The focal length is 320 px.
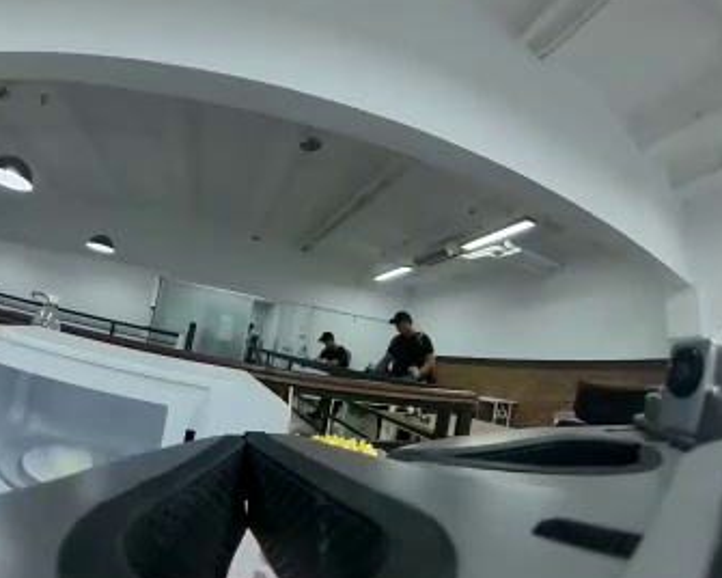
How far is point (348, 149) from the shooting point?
10.686 ft

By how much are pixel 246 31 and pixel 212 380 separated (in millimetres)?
1570

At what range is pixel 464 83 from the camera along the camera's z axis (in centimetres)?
173.0

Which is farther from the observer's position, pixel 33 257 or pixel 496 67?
pixel 33 257

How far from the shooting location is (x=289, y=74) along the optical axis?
1.245 metres

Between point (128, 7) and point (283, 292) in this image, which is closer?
point (128, 7)

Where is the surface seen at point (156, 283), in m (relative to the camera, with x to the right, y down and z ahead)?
(-3.037, -0.054, 4.228)

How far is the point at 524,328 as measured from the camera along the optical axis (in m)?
4.685

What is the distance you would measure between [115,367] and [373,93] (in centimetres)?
155.5

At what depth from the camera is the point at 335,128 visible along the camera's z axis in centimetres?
146.5

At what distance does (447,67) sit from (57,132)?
3.857 m

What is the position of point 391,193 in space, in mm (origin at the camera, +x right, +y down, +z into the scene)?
(389, -1125, 3928)

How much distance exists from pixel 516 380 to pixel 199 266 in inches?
189.96

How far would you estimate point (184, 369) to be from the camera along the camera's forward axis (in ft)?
1.304

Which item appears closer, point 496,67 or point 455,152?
point 455,152

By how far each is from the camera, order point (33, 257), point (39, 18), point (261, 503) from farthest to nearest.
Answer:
1. point (33, 257)
2. point (39, 18)
3. point (261, 503)

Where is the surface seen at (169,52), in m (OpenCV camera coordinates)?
(-0.729, -1.027, 1.011)

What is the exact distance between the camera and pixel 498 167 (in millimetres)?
1736

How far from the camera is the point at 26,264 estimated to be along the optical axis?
3130 mm

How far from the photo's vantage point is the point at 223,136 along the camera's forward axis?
290.9 cm

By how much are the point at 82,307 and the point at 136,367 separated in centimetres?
502.7

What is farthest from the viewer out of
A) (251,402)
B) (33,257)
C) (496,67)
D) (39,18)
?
(33,257)

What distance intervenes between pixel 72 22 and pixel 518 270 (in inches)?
217.24
